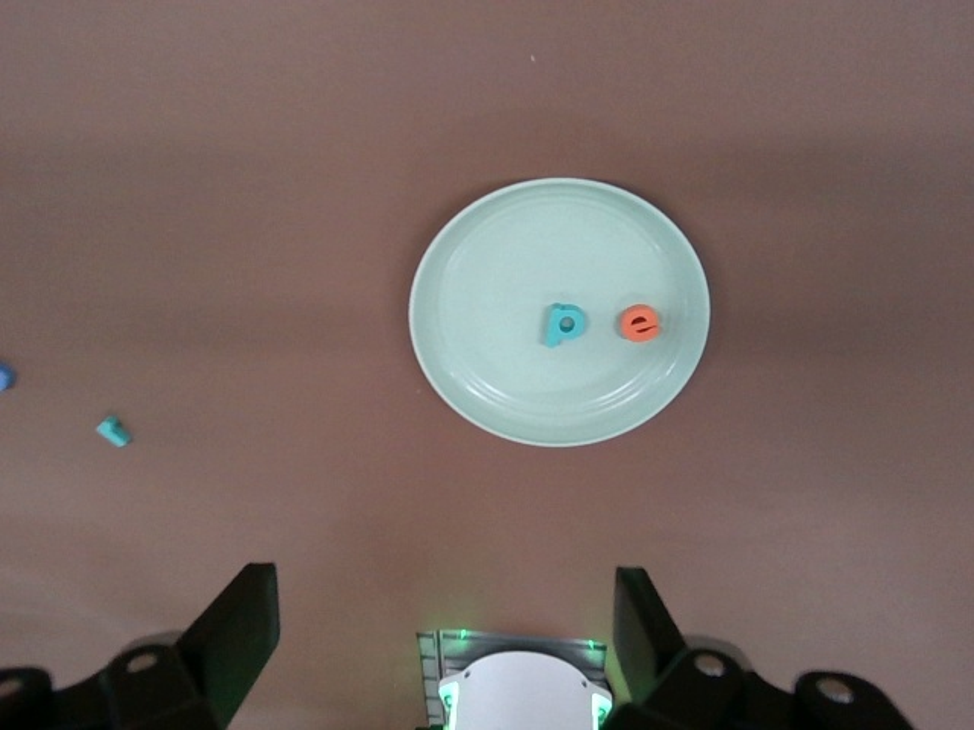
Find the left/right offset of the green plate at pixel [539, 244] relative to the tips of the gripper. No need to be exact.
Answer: 2 in to the right.
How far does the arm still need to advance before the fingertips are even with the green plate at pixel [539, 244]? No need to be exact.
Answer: 9 in.
